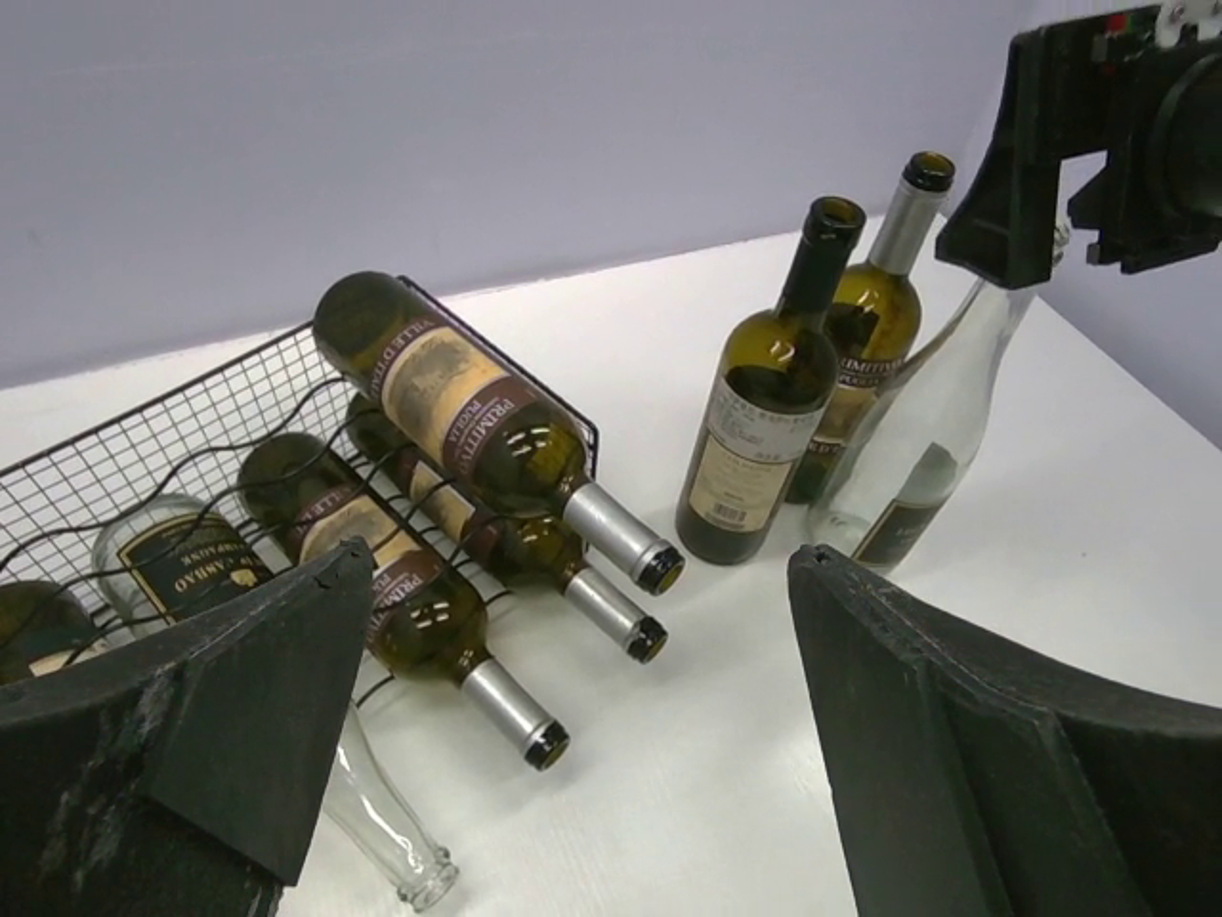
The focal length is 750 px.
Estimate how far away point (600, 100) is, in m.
0.676
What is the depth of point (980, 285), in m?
0.414
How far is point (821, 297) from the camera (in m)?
0.413
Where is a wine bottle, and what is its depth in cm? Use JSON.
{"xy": [871, 325], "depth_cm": 49.0}
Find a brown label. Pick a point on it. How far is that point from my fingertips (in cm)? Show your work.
Where the fingertips would meet: at (583, 562), depth ~ 14.9 cm
Brown label: at (440, 386), depth ~ 43.6 cm
Ahead = object depth - fingertip depth = 43.6 - 14.9 = 28.7 cm
Right of the fingertips ~ -9.6 cm
Down from the fingertips ~ -6.6 cm
Total distance = sqrt(ahead**2 + right**2 + down**2) = sqrt(28.7**2 + (-9.6)**2 + (-6.6)**2) = 31.0 cm
